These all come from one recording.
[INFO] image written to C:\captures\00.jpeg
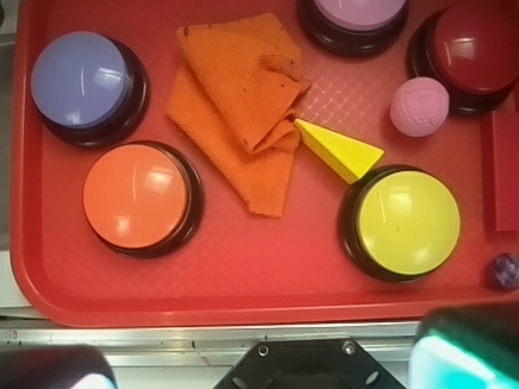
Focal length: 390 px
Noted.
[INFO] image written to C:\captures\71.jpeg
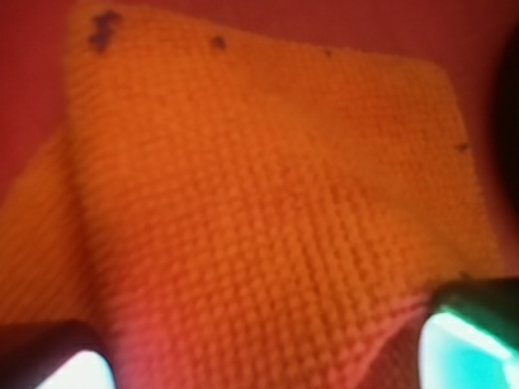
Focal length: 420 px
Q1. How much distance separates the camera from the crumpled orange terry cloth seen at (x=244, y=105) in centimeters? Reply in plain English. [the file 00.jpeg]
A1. I'd estimate 28.3 centimeters.

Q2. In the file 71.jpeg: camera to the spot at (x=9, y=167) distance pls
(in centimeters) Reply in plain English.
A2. About 8.8 centimeters from the camera.

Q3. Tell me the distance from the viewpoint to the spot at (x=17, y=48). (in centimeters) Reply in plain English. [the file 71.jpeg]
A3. About 9.0 centimeters from the camera.

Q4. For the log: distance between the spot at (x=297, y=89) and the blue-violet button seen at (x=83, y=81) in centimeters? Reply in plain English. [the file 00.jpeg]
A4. The distance is about 15.0 centimeters.

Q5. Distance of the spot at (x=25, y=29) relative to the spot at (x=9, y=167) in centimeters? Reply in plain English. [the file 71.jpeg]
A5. Estimated: 3.1 centimeters.

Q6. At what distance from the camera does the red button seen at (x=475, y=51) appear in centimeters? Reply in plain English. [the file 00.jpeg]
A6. I'd say 27.9 centimeters.

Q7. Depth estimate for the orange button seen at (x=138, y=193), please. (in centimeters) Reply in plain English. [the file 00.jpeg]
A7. About 27.2 centimeters.

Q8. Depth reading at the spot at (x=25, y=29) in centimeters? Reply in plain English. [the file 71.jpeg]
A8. That's 9.0 centimeters.

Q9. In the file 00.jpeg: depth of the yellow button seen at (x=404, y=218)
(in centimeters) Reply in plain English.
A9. Somewhere near 26.7 centimeters.

